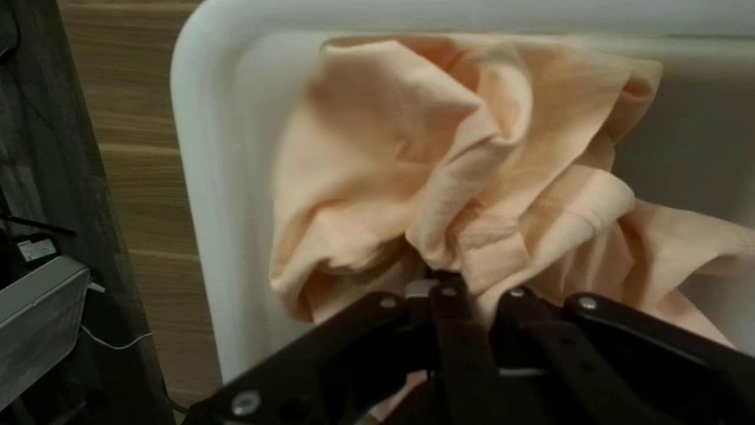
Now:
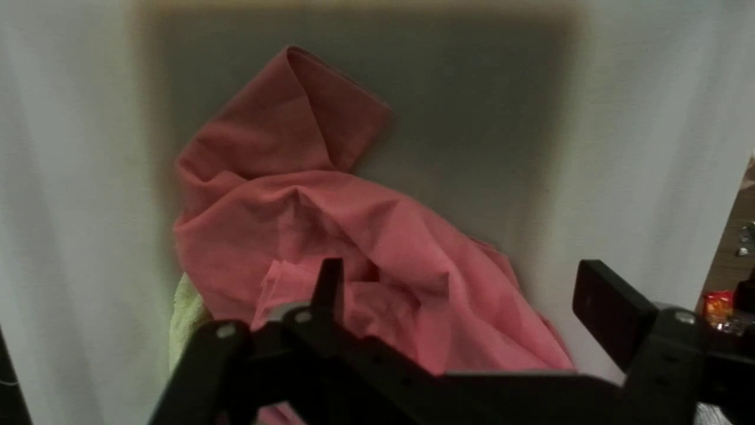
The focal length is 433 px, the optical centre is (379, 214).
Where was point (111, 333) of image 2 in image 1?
hidden
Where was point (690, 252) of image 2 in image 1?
out of view
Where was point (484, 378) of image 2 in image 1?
on the gripper
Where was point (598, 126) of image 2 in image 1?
out of view
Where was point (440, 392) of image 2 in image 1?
on the gripper
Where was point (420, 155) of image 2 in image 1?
hidden
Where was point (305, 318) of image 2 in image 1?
on the gripper
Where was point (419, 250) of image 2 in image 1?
hidden
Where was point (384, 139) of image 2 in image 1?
hidden
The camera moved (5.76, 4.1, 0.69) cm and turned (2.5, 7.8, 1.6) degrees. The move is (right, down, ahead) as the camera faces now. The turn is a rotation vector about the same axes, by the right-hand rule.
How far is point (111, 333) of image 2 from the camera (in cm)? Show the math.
Match in image 1: hidden, so can't triangulate
Depth by eye ≈ 22.2 cm
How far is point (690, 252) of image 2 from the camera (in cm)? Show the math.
Match in image 1: out of view, so can't triangulate
Depth by eye ≈ 15.3 cm
